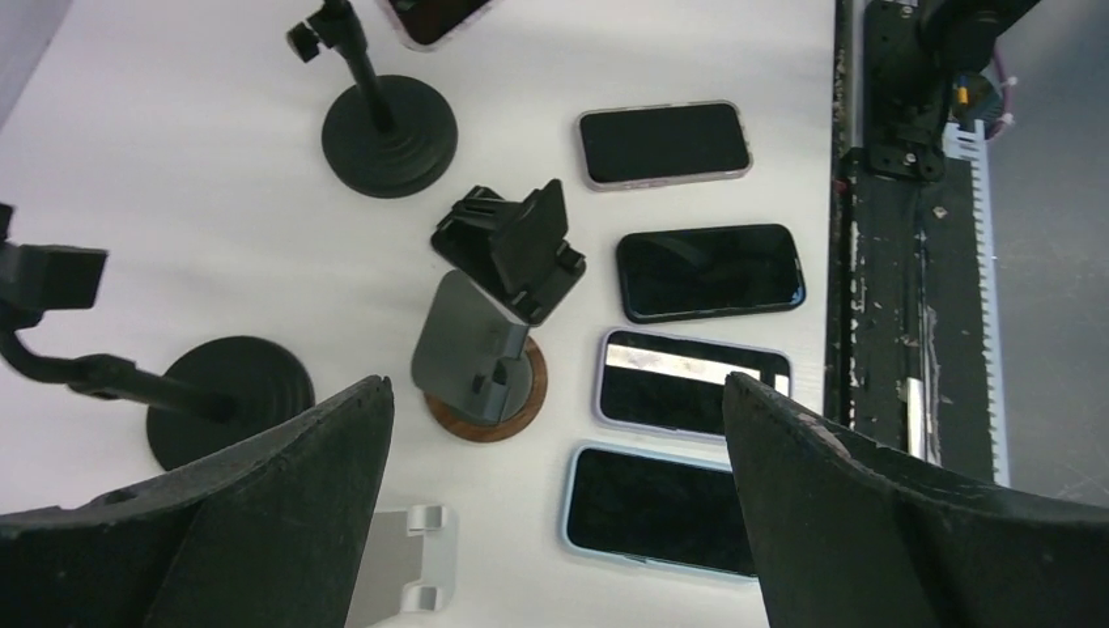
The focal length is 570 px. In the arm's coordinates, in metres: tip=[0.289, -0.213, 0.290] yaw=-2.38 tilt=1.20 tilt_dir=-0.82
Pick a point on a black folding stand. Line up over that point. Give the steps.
Black folding stand: pixel (517, 249)
Where the gripper would land: (553, 460)
Error right in the image ~ -0.024 m
Error up in the image ~ 0.131 m
Image right, in the arm's axes = (cos(yaw), sin(yaw)) = (cos(-2.38), sin(-2.38)) = (-0.724, -0.690)
Image up, in the arm's axes = (-sin(yaw), cos(yaw)) = (0.690, -0.724)
Move = error right * image right + error up * image up = -0.024 * (-0.724, -0.690) + 0.131 * (0.690, -0.724) = (0.108, -0.078) m
New position = tip + move = (0.289, -0.213) + (0.108, -0.078) = (0.397, -0.291) m
Length of the move = sqrt(0.108**2 + (-0.078)**2) = 0.133 m
Lined up before moving (within 0.02 m)? 0.133 >= 0.02, so no
